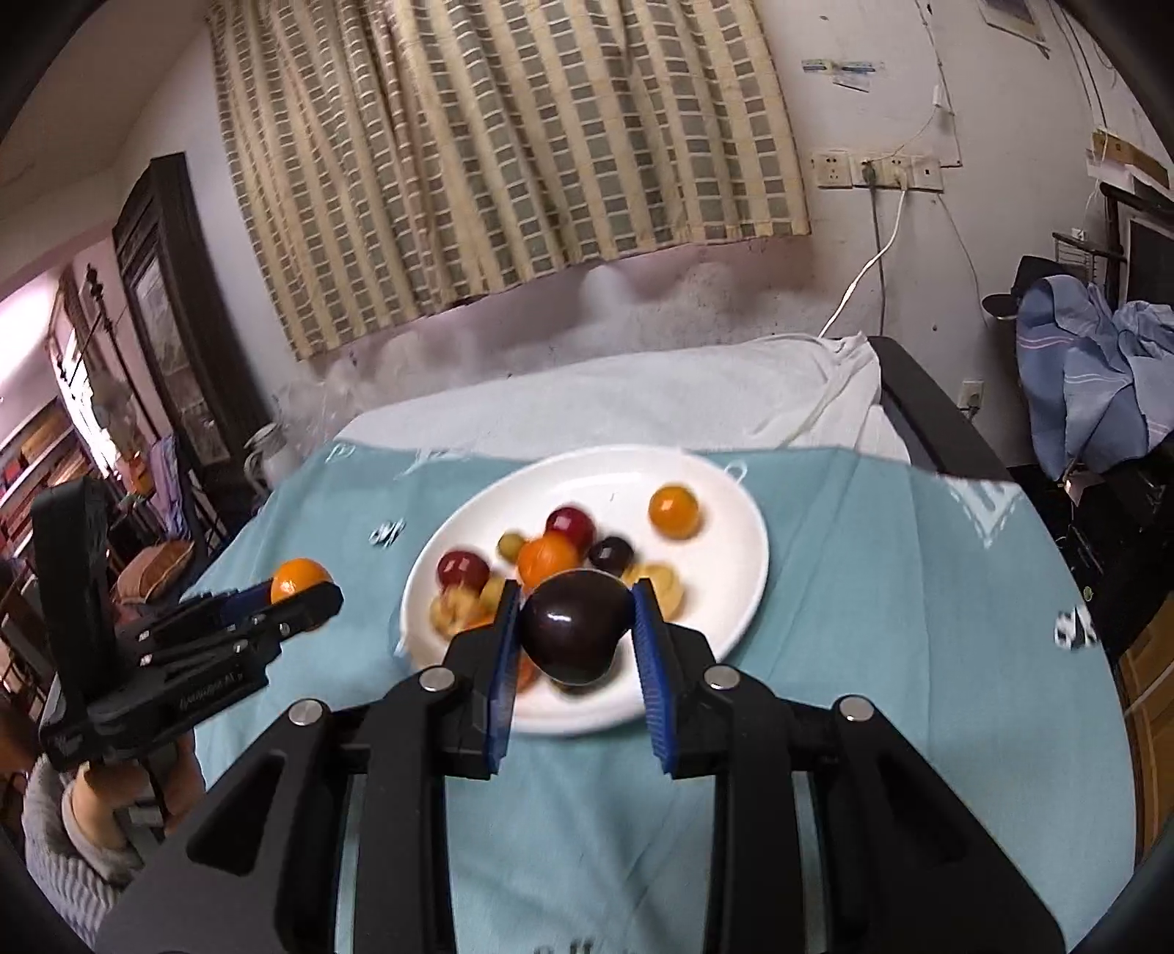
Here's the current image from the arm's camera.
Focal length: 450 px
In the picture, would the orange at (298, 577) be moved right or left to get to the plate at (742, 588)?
right

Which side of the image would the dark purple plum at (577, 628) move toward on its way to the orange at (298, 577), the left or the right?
left

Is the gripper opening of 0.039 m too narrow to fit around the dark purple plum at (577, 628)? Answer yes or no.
no

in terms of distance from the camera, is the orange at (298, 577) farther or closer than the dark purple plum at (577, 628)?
farther

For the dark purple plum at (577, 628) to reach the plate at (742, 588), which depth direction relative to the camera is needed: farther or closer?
farther

